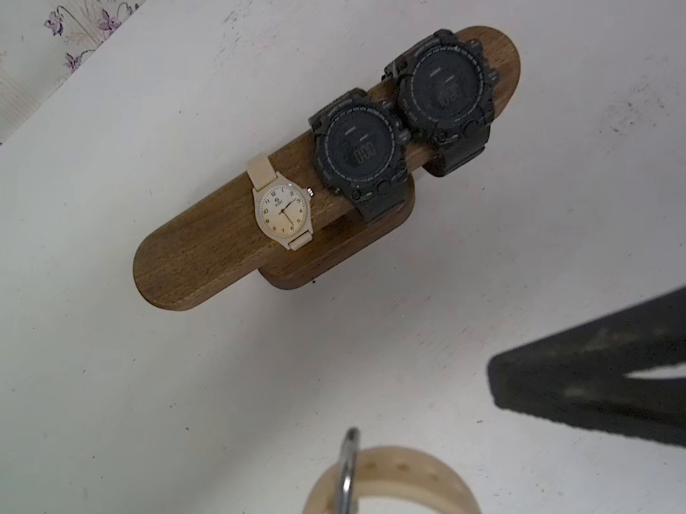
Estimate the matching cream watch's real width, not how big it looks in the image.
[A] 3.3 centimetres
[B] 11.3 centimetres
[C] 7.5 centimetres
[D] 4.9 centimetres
[A] 3.3 centimetres
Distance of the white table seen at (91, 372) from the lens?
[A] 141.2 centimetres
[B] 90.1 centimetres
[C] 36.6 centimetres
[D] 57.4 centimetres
[C] 36.6 centimetres
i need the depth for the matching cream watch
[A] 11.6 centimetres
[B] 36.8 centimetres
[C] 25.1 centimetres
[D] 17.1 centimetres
[C] 25.1 centimetres
